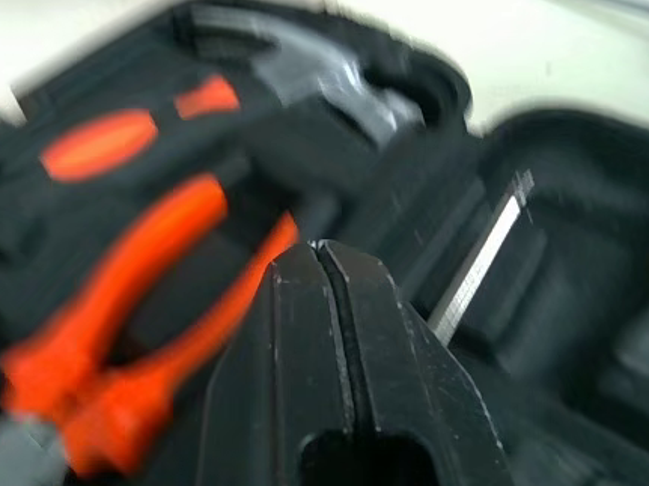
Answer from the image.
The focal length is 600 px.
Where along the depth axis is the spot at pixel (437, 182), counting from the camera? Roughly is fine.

around 18 cm

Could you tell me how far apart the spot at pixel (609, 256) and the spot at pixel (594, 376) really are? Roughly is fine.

around 4 cm

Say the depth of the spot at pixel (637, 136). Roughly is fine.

around 19 cm

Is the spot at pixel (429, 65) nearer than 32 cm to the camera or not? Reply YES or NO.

YES

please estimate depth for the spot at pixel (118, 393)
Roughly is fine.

around 14 cm

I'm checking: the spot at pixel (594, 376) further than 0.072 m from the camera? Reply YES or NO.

YES

